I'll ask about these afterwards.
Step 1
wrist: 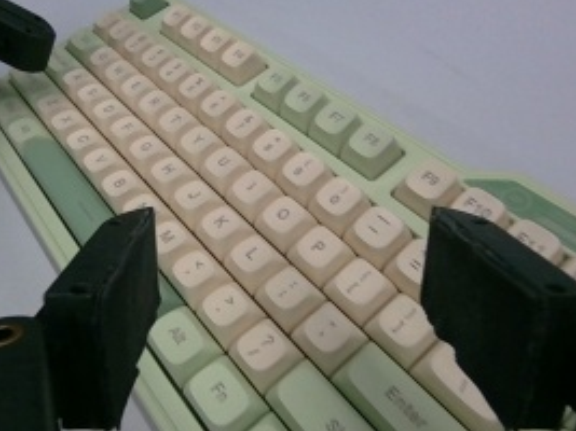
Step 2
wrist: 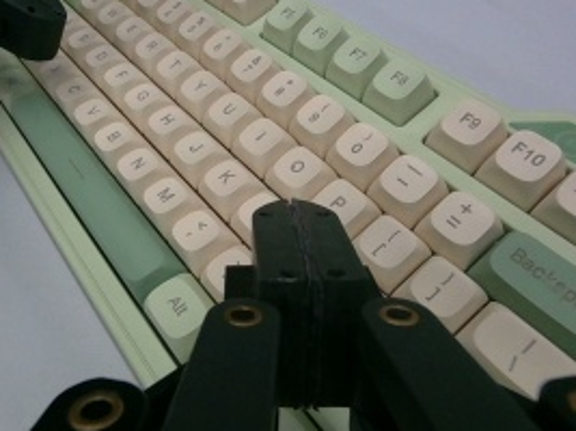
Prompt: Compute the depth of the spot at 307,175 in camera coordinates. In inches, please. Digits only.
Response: 5.9

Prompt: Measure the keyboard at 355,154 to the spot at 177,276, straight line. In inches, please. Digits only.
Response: 2.6

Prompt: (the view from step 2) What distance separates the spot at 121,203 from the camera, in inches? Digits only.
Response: 6.1

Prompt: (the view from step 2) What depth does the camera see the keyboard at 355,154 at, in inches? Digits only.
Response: 5.9

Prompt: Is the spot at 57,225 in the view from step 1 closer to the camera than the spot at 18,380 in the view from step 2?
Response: No

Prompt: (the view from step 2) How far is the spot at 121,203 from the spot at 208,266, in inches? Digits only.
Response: 1.7

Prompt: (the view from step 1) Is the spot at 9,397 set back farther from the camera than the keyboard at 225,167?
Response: No

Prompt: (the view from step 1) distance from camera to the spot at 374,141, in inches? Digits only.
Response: 7.3

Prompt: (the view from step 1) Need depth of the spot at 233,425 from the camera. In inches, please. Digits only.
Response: 5.3

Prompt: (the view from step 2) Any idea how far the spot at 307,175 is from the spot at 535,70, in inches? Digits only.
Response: 4.9

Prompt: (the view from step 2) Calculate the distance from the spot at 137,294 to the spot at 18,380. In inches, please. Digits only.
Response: 2.3

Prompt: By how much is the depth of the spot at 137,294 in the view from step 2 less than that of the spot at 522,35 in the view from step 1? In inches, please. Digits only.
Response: 5.6

